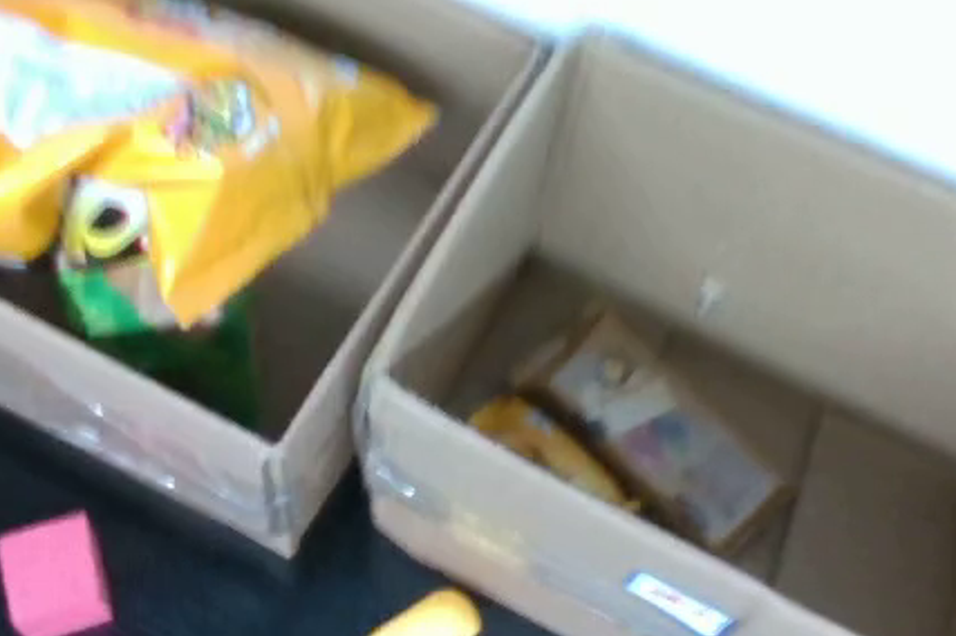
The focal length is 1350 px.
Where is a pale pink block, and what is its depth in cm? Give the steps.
Position in the image: (54, 590)
Edges: (38, 522), (67, 635)
Span in the image = √((67 - 38)² + (635 - 522)²) = 117 px
Actual span ≈ 5.1 cm
Distance from the camera = focal length · actual span / span in the image = 1350 · 5.1 / 117 = 58.8 cm
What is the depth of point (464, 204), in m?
0.511
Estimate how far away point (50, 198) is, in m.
0.475
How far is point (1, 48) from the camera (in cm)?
47.4
